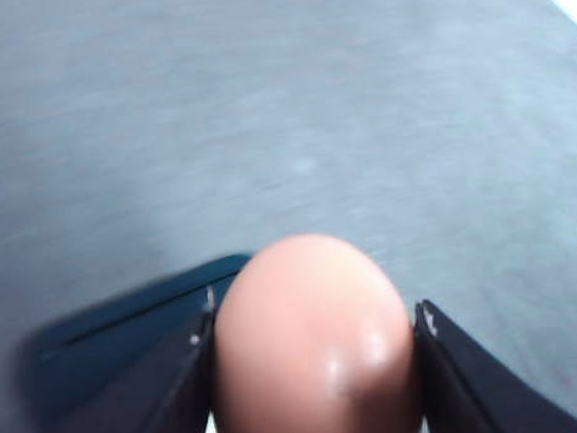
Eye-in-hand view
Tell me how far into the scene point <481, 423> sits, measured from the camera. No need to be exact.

Somewhere near 8 centimetres.

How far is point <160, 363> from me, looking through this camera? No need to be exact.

Roughly 10 centimetres.

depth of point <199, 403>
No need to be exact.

Its depth is about 10 centimetres.

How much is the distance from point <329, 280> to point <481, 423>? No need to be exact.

It comes to 4 centimetres.

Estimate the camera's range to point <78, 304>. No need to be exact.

The camera is 36 centimetres from point <78, 304>.

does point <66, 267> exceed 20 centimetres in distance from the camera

Yes

